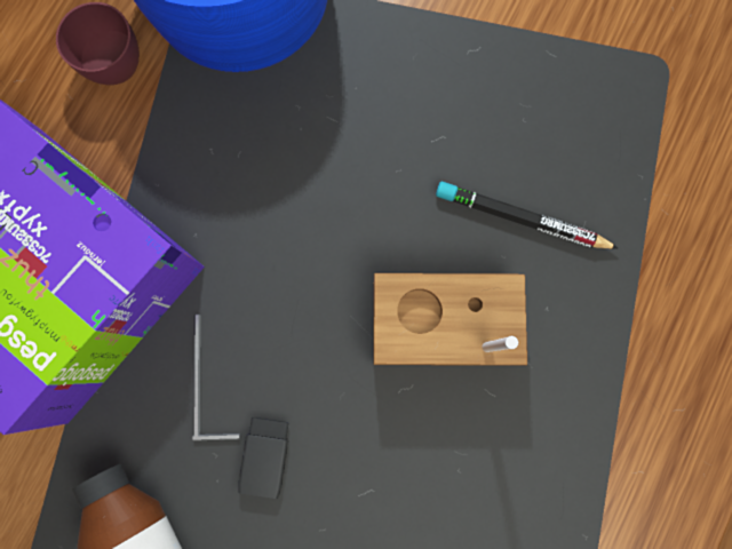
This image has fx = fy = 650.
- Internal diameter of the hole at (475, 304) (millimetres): 9
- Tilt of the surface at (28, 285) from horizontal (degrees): 0
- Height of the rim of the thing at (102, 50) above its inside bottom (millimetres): 28
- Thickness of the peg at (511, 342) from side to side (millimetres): 6
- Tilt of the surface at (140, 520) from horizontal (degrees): 48
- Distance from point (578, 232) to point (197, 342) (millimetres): 264
